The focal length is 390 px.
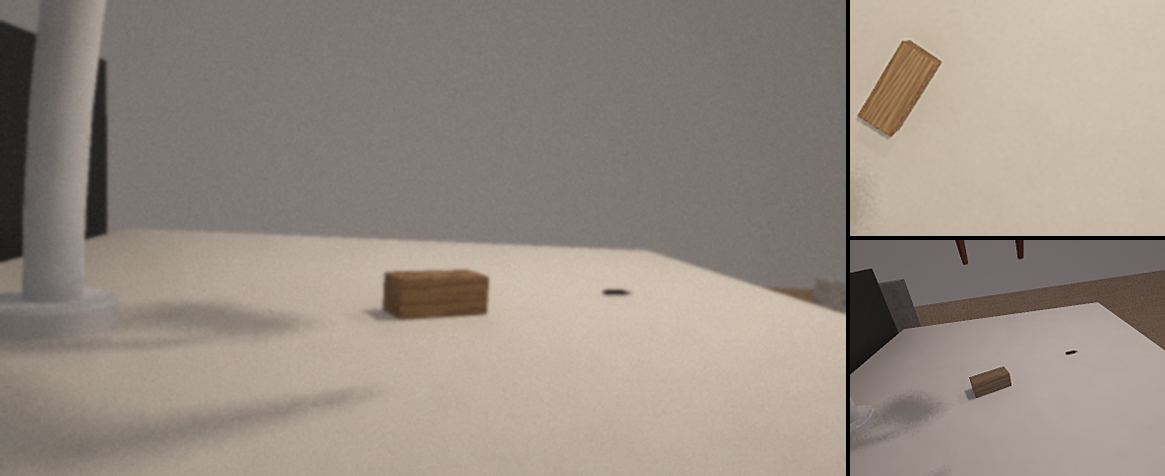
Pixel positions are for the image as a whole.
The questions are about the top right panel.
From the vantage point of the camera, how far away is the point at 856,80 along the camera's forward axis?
1.363ft

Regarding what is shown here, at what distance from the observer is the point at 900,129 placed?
1.401 feet

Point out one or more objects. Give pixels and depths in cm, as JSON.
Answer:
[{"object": "block", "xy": [899, 87], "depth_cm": 38.1}]

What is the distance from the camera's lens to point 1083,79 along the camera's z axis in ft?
1.363

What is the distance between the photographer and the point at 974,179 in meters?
0.440

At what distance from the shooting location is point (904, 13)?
401mm

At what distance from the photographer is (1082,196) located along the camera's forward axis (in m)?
0.445

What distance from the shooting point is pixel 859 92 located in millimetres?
418

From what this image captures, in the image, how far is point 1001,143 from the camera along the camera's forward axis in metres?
0.431
